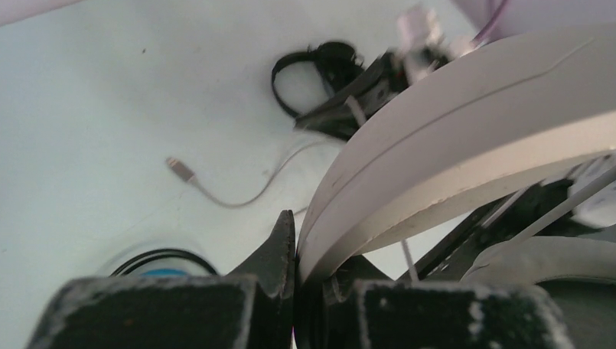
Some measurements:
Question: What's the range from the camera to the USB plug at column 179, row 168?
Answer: About 0.522 meters.

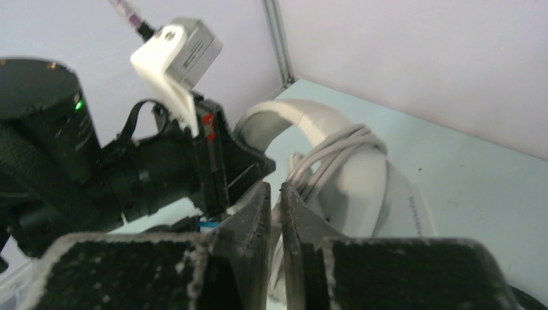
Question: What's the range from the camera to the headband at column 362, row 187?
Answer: About 0.144 meters.

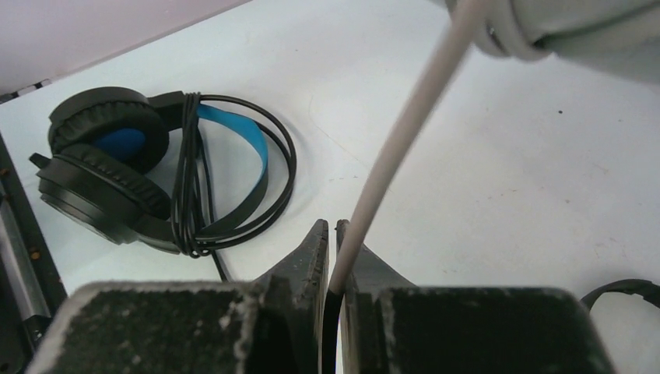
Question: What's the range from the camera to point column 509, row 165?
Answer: About 0.386 meters.

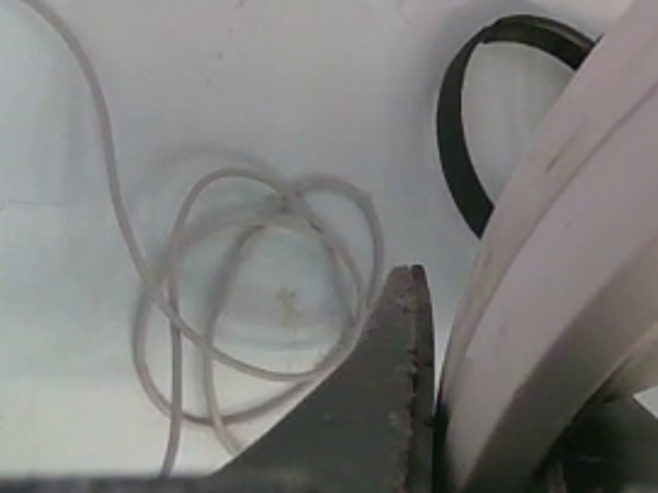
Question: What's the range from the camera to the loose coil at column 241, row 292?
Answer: About 0.519 meters.

